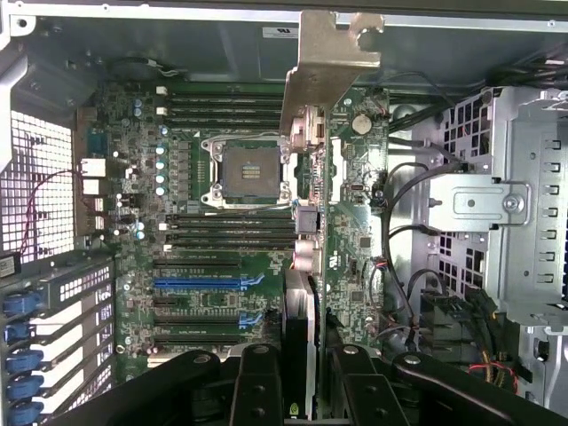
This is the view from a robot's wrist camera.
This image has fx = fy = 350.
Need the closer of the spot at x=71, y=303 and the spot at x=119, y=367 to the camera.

spot at x=71, y=303

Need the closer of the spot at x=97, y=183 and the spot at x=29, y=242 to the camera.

spot at x=29, y=242

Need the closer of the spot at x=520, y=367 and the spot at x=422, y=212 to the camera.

spot at x=520, y=367

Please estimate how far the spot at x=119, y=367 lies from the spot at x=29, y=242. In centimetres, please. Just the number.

18.0

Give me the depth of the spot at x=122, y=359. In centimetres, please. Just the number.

37.1

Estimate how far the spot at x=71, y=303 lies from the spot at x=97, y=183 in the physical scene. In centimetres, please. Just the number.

11.4

